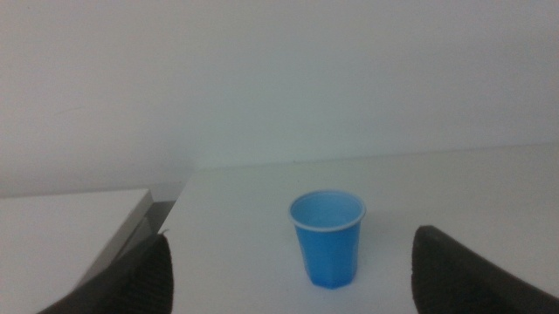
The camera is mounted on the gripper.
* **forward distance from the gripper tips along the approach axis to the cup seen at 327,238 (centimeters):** 18.9
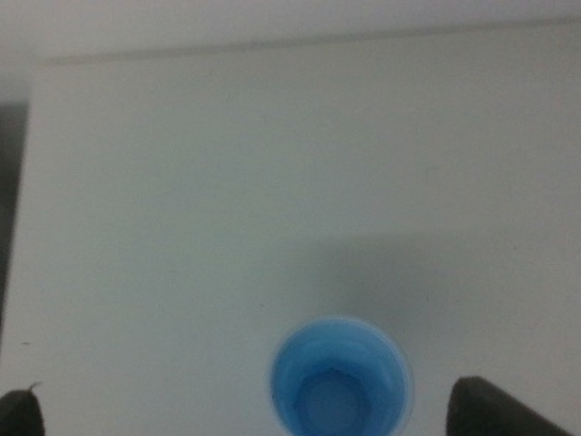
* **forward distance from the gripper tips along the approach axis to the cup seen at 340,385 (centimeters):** 23.9
